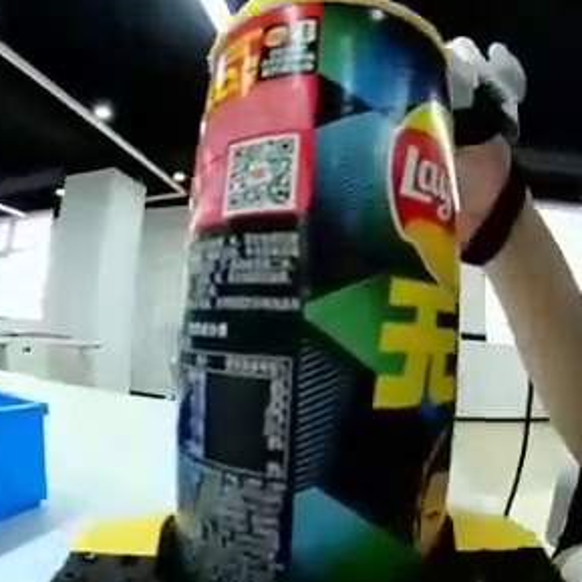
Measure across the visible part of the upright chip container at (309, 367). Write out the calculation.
True size: about 5.3 cm
Edge pixels: (177, 374), (455, 386)
Size in the image = sqrt((455 - 177)^2 + (386 - 374)^2) = 278 px
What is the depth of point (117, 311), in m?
4.265
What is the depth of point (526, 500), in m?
2.065
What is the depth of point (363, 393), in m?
0.068
